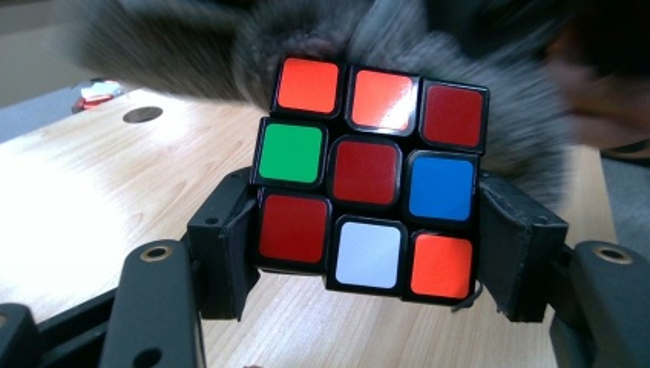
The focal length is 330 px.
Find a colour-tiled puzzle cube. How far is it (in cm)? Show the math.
Position in the image: (371, 147)
Edge pixels: (354, 292), (382, 71)
Size in pixels = √((382 − 354)² + (292 − 71)²) = 223 px
True size ≈ 5.8 cm
Depth = focal length × true size / size in pixels = 330 × 5.8 / 223 = 8.6 cm
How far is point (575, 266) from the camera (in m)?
0.07
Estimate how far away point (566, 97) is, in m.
0.15
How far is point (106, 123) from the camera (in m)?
0.42
